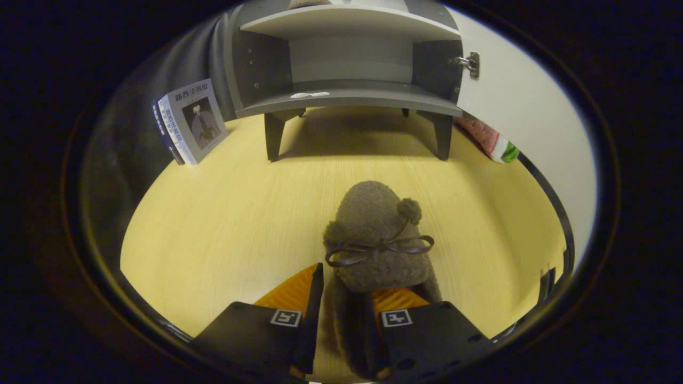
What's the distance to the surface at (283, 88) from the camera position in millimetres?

Somewhere near 318mm.

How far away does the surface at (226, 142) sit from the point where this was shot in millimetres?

Depth: 395mm.

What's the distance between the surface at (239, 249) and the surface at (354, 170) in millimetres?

Roughly 221mm in a straight line.

